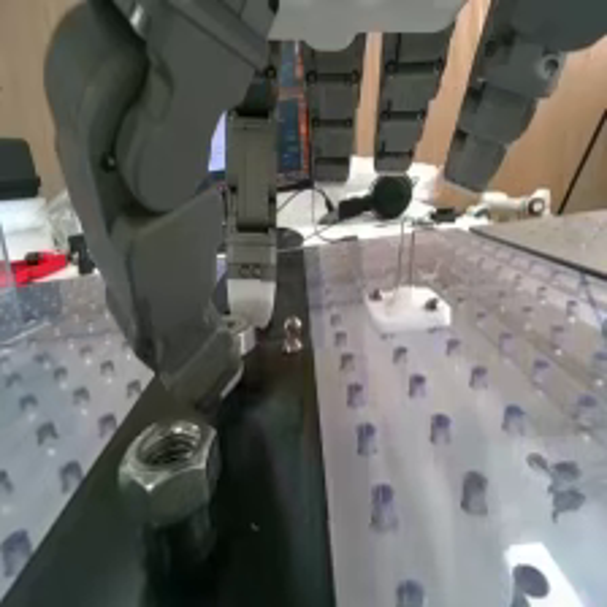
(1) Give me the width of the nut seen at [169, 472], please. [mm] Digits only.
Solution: 20
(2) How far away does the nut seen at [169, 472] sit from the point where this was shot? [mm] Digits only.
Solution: 74
